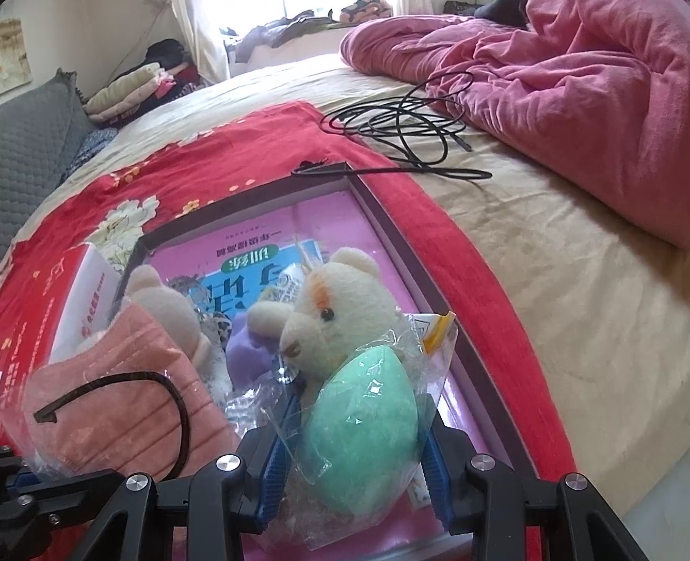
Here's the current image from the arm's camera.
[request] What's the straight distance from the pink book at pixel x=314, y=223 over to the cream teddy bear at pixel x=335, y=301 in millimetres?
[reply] approximately 163 millimetres
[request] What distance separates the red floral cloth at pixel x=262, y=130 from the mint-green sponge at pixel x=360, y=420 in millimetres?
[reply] approximately 539 millimetres
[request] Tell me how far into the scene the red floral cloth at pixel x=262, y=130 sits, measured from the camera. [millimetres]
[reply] approximately 505 millimetres
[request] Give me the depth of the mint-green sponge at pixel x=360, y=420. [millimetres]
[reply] approximately 88 millimetres
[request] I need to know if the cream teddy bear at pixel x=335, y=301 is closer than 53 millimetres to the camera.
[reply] nope
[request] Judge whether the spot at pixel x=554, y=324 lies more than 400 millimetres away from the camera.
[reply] nope
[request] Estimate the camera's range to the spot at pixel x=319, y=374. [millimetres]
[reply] approximately 115 millimetres
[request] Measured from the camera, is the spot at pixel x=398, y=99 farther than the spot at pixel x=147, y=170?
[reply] yep
